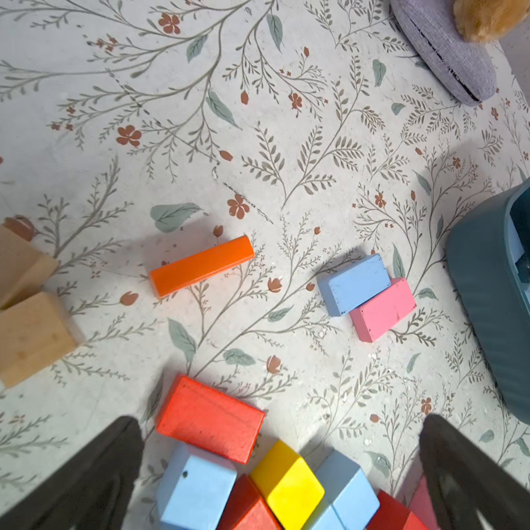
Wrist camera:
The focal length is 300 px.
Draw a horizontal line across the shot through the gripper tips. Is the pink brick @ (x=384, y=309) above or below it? In the shot, the pink brick @ (x=384, y=309) is above the gripper tips.
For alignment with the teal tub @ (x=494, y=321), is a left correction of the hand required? No.
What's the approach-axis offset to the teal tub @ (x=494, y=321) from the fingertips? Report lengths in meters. About 0.171 m along the axis.
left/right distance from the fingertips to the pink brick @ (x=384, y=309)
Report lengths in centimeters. 8.3 cm right to line up with the pink brick @ (x=384, y=309).
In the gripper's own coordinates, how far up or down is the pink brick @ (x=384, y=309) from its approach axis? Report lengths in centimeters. In the gripper's own frame, the vertical correction needed to align with the pink brick @ (x=384, y=309) is 5.9 cm down.
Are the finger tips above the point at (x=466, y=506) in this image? Yes.
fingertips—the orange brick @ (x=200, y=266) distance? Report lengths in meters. Distance is 0.108 m.
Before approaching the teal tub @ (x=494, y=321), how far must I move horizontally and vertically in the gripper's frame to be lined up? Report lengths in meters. To center the teal tub @ (x=494, y=321) on the tool axis, the gripper moves 0.203 m right and 0.091 m down.
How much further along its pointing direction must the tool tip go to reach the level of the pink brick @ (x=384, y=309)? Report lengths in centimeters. 14.5 cm along the approach axis.
